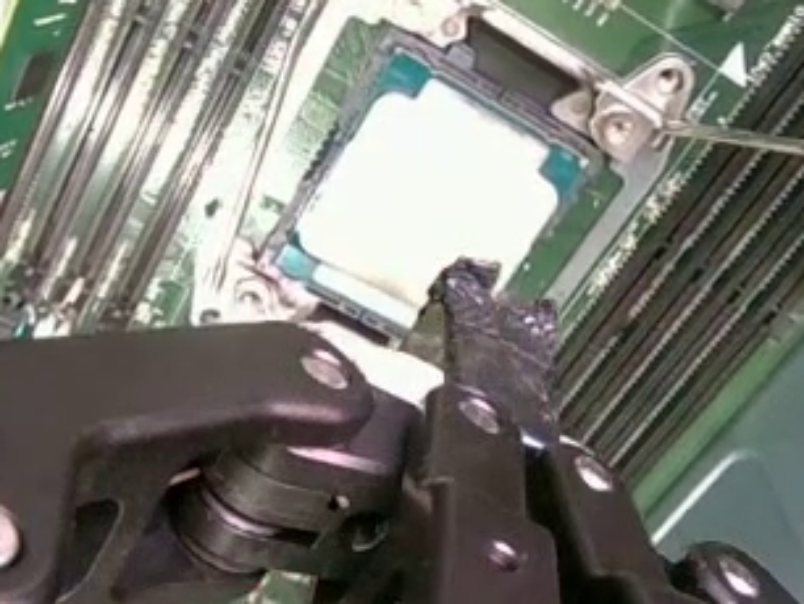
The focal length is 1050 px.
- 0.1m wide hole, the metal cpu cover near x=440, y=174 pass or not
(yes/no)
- yes
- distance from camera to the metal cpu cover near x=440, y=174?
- 0.208m
